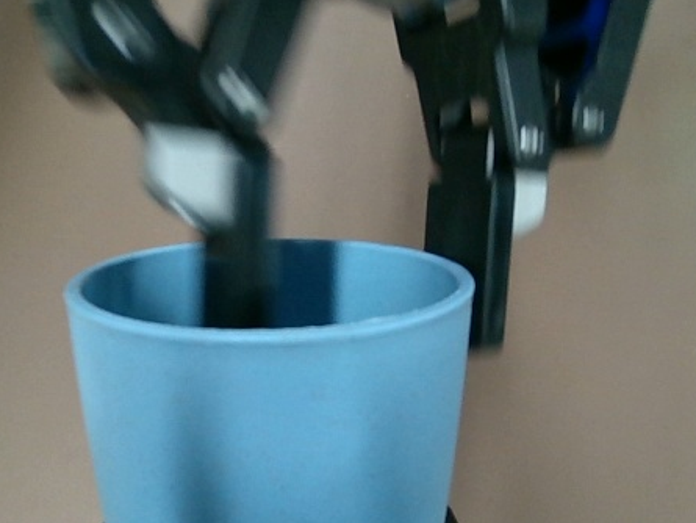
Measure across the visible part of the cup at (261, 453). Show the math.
True span: about 6.4 cm
Edge pixels: (91, 453), (454, 453)
Apparent span = 454 - 91 = 363 px
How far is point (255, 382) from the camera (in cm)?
8.6
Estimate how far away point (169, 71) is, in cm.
11.6
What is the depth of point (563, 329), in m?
0.588
